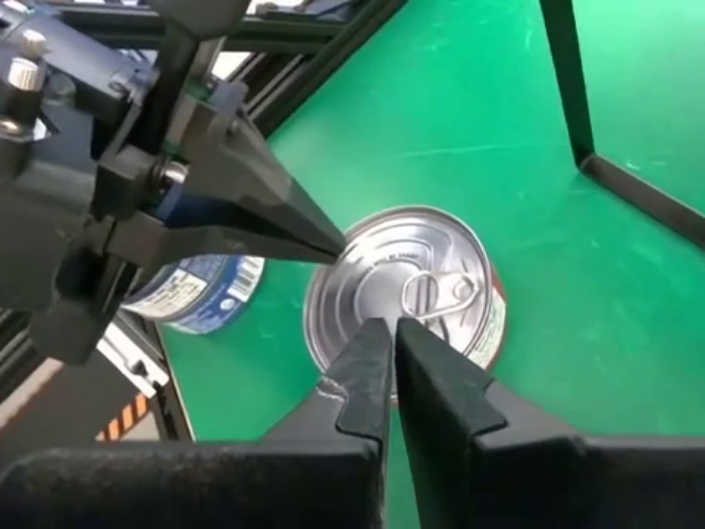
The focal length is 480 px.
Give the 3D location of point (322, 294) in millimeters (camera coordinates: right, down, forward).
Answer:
(-14, 14, 220)

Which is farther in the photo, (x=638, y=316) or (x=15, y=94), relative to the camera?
(x=638, y=316)

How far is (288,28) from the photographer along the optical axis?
0.31 meters

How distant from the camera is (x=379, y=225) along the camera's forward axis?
0.22 m

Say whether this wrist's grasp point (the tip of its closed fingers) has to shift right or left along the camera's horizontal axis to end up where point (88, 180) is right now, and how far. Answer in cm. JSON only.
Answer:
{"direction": "left", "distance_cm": 7.6}

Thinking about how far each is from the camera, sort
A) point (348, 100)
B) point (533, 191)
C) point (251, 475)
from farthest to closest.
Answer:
1. point (348, 100)
2. point (533, 191)
3. point (251, 475)

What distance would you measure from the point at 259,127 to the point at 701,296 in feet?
0.93

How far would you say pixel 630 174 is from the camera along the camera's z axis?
206 millimetres

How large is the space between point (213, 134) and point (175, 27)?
0.04 meters

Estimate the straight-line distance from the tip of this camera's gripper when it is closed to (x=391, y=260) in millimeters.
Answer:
103

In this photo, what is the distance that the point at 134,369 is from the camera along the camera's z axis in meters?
0.29

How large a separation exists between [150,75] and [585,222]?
183 mm

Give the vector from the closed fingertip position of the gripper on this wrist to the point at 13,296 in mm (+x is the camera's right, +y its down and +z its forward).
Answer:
(-100, -9, 15)

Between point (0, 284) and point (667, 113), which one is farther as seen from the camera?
point (667, 113)

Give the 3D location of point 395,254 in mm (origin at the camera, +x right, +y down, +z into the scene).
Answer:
(19, -4, 211)

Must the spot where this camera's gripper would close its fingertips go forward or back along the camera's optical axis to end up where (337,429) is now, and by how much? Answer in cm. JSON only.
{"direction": "back", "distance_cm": 5.0}

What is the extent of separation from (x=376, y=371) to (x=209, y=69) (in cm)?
13.3

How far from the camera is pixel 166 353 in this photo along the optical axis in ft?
1.00

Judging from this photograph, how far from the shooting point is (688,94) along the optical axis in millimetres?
210

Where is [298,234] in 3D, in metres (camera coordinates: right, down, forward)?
(-0.022, -0.013, 0.199)

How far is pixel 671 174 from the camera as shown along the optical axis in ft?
0.65

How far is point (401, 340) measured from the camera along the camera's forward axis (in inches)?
3.59

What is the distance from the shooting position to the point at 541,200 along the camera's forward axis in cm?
22.3

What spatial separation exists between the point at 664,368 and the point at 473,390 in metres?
0.14

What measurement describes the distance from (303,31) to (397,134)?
102 mm

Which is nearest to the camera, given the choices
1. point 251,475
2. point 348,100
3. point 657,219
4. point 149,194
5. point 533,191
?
point 251,475

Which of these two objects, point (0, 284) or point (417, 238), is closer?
point (0, 284)
